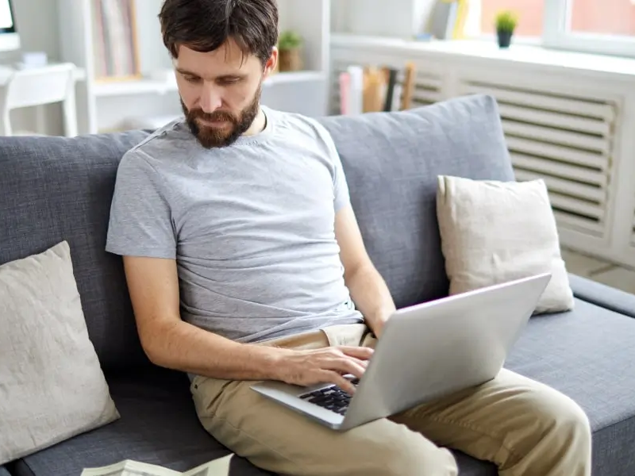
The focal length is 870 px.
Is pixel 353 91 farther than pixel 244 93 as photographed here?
Yes

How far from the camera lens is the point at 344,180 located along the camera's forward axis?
1.82 meters

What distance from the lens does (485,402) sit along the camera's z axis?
149cm

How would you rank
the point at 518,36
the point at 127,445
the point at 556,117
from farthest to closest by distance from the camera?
the point at 518,36
the point at 556,117
the point at 127,445

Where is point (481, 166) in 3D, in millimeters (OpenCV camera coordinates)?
(399, -173, 2143)

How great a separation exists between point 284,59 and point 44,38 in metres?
1.15

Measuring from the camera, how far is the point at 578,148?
3470mm

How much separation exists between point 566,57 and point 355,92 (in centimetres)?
90

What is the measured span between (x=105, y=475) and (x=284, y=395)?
1.00 feet

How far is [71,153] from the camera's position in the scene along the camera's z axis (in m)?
1.64

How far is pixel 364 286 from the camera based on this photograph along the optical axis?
177 centimetres

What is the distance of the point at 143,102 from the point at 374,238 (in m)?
2.50

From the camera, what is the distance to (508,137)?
375 centimetres

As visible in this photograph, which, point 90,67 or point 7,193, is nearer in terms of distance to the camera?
point 7,193

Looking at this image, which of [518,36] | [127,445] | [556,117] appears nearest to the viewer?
[127,445]

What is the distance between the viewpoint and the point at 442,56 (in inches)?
153

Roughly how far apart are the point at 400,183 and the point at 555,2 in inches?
86.7

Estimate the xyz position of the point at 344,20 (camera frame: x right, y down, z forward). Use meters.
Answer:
(0.14, -1.18, 4.74)

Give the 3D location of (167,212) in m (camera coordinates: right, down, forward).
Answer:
(-0.27, -0.05, 1.55)

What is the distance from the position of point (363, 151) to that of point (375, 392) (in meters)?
0.81

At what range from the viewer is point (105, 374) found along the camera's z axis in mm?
1684

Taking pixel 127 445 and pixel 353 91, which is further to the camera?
pixel 353 91

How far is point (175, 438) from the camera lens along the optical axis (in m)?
1.47
